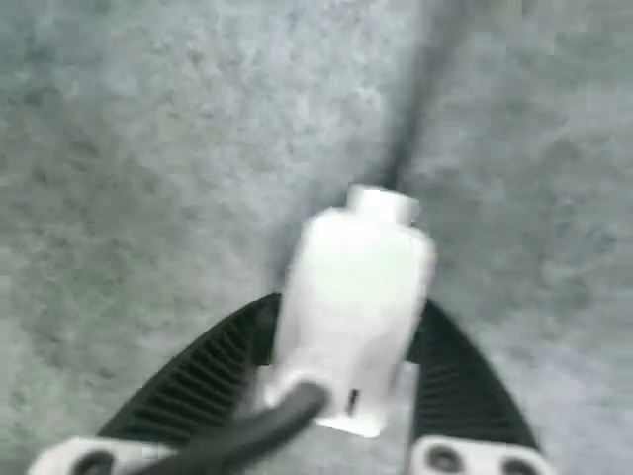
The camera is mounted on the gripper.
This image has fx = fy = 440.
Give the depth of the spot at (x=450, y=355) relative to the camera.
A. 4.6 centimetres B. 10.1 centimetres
B

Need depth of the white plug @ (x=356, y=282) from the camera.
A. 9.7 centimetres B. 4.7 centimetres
A

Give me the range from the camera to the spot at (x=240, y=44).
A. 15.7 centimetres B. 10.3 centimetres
B

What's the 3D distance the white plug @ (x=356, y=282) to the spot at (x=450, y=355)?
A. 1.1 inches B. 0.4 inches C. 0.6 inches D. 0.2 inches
A

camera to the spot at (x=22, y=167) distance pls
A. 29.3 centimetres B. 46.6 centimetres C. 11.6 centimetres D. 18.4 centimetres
C

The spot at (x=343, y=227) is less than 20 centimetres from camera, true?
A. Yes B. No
A

